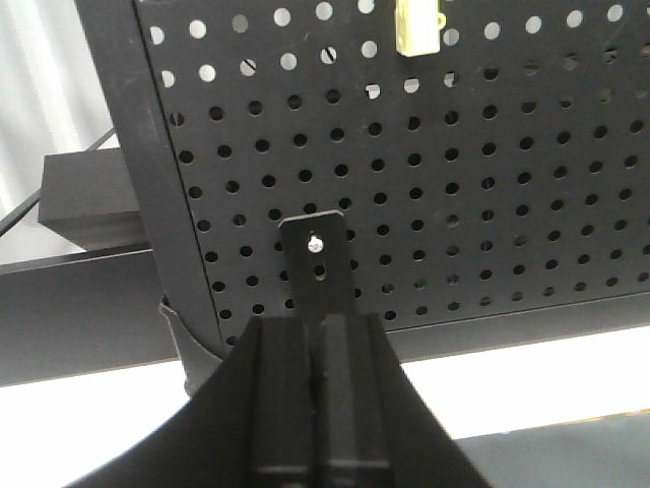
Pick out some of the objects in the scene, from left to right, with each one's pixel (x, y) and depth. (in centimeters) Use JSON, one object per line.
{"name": "black metal bracket", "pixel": [199, 363], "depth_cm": 25.2}
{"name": "black metal bracket", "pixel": [321, 397], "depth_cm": 8.4}
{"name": "yellow plastic part", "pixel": [419, 23], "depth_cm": 17.3}
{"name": "black perforated metal panel", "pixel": [506, 168], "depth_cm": 21.7}

